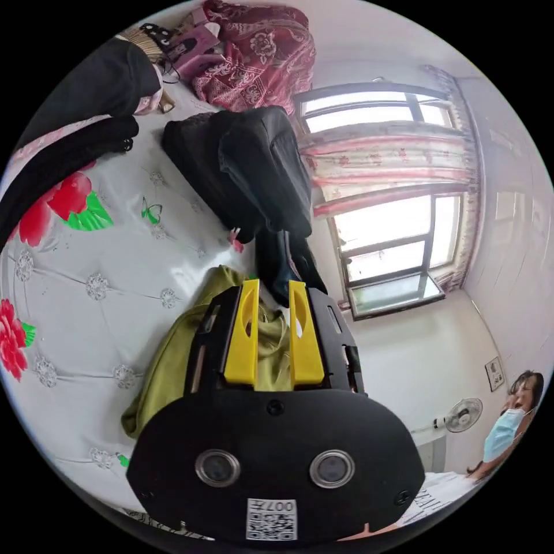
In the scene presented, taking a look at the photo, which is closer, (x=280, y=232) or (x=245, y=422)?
(x=245, y=422)

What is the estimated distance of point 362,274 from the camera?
7.894ft

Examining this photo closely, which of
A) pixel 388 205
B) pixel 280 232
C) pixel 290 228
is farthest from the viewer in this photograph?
pixel 388 205

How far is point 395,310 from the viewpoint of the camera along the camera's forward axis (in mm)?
2042

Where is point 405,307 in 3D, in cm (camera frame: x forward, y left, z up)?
(197.9, -188.2, -38.2)

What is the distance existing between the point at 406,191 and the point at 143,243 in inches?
83.70

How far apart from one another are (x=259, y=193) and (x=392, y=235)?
2278 millimetres

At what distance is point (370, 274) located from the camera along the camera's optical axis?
2.384 m

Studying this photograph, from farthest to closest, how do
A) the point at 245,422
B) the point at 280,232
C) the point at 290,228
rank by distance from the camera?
1. the point at 280,232
2. the point at 290,228
3. the point at 245,422

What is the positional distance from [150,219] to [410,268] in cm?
310.1

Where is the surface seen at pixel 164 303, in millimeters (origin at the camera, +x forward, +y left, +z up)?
(233, 197, -36)

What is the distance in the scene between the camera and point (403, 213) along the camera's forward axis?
1.672m

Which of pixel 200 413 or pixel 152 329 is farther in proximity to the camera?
pixel 152 329

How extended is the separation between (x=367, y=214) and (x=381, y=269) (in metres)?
0.975

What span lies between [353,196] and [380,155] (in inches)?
21.56

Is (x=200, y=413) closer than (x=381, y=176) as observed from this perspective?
Yes

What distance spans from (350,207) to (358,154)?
1.852 feet

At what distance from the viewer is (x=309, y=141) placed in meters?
1.188

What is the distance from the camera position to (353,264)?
7.608 ft

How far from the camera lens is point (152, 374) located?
0.555ft

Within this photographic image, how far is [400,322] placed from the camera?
6.630 ft

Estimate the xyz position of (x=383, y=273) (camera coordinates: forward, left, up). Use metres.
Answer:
(2.337, -1.687, 0.130)

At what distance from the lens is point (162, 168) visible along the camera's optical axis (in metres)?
0.245
